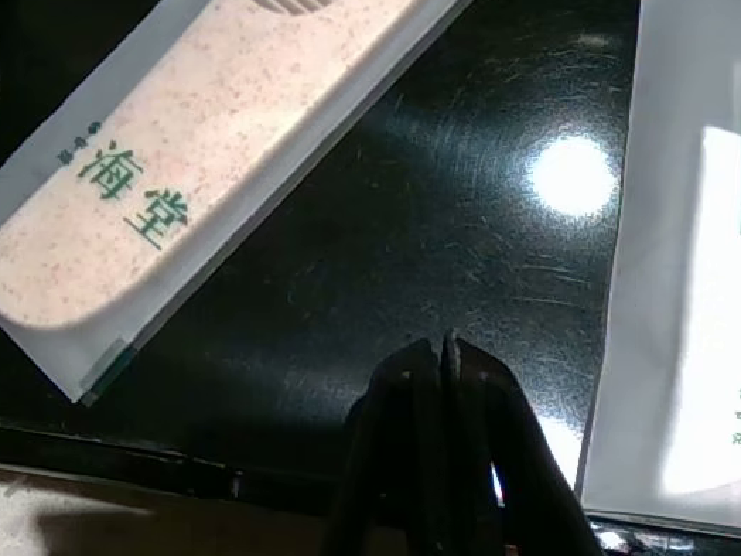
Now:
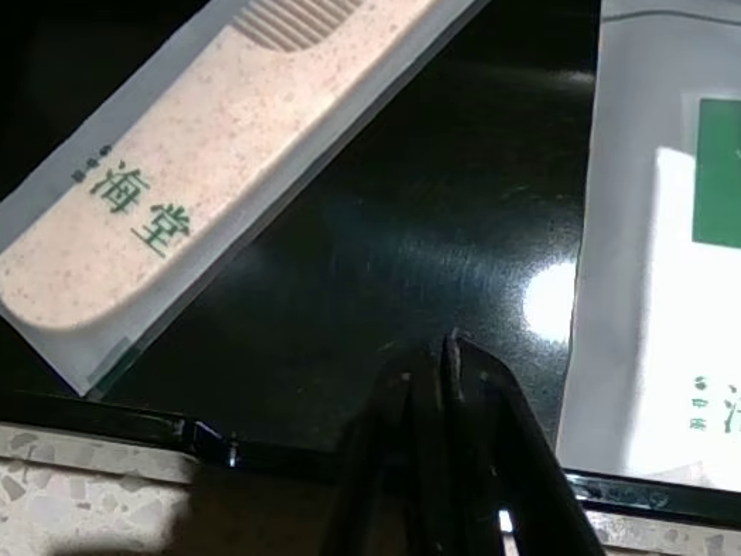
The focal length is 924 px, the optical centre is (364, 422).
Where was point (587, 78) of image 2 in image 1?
[628, 41]
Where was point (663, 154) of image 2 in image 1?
[711, 135]
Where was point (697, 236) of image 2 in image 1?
out of view
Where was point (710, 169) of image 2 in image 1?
out of view
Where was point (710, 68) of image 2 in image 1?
out of view
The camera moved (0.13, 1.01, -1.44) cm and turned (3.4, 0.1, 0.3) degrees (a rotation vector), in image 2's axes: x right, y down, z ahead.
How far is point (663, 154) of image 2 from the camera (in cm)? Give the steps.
In image 1: (711, 135)
Lens distortion: small
Corrected for the turn = (711, 135) rotated by (-3.4, -0.1, -0.3) degrees = (702, 193)
Disparity in x = 702 − 663 = 39 px
Pixels from centre = 702 − 364 = 338 px
Depth = (focal length × move right − pixels from centre × move ahead) ÷ disparity = (924 × 0.13 − 338 × (-1.44)) ÷ 39 = (120.12 − (-486.72)) ÷ 39 = 606.84 ÷ 39 = 15.6 cm
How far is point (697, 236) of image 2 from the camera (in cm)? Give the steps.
In image 1: out of view, so can't triangulate
Depth by eye ≈ 15.7 cm
